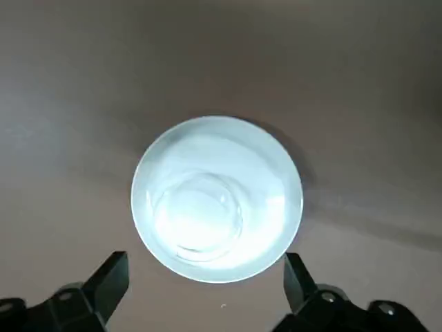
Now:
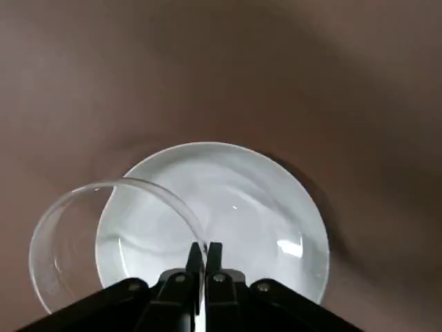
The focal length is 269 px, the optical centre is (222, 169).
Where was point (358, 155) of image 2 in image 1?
[292, 106]
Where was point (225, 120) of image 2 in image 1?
[194, 110]
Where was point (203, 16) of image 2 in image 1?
[158, 43]
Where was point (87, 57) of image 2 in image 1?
[87, 95]
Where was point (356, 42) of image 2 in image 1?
[266, 30]
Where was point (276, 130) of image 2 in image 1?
[231, 106]
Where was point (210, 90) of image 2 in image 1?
[178, 93]
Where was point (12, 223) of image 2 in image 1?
[68, 228]
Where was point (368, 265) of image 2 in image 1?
[324, 181]
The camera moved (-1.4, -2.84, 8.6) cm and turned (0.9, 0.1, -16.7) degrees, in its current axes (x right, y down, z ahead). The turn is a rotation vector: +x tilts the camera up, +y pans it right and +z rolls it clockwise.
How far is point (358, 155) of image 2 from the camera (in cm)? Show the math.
Same point in image 1: (292, 106)
Lens distortion: small
Corrected for the turn = (292, 106) rotated by (-0.9, -0.1, 16.7) degrees = (306, 133)
Shift in x = 306 - 358 = -52 px
Pixels from centre = 306 - 222 = 84 px
Depth = (focal length · move right - pixels from centre · move ahead) / shift = (269 · (-1.4) - 84 · 8.6) / (-52) = (-376.6 - 722.4) / (-52) = -1099 / (-52) = 21.1 cm
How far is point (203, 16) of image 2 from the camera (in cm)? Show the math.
Same point in image 1: (158, 43)
Lens distortion: small
Corrected for the turn = (158, 43) rotated by (-0.9, -0.1, 16.7) degrees = (196, 35)
Shift in y = 35 - 16 = 19 px
Pixels from centre = 35 - 169 = -134 px
Depth = (focal length · move down - pixels from centre · move ahead) / shift = (269 · (-2.84) - (-134) · 8.6) / 19 = (-763.96 - (-1152.4)) / 19 = 388.44 / 19 = 20.4 cm
